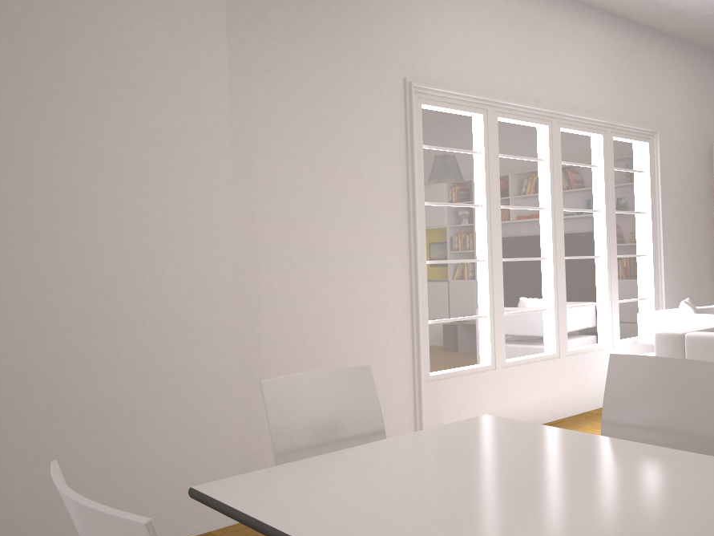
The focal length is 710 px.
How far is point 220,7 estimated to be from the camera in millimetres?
3639

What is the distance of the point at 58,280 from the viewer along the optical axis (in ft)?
10.3

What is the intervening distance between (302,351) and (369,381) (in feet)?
5.13

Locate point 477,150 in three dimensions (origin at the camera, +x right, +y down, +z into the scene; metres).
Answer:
(0.89, -0.87, 5.22)

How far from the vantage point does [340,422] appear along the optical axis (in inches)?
99.2

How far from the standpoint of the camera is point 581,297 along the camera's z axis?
6.03 m

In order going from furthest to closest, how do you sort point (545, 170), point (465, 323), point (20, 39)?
point (545, 170), point (465, 323), point (20, 39)

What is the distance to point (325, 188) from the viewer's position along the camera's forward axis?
4275mm

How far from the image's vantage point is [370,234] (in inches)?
177

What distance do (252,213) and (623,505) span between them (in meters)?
2.73

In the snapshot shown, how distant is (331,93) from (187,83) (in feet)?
3.47

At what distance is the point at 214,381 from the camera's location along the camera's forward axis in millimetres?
3591

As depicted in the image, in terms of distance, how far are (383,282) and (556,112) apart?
7.58 ft

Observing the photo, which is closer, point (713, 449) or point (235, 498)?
point (235, 498)

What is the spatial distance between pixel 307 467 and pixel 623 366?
133 cm

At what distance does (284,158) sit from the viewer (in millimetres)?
4087

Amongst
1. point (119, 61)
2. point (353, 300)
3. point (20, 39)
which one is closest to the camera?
point (20, 39)

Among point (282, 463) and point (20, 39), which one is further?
point (20, 39)

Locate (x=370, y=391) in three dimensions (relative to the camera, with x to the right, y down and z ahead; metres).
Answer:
(0.05, 0.45, 2.62)

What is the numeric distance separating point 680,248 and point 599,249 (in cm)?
140

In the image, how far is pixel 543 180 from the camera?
225 inches

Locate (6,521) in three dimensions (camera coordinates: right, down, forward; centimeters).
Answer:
(-144, 105, 299)

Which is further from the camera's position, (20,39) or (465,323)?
(465,323)
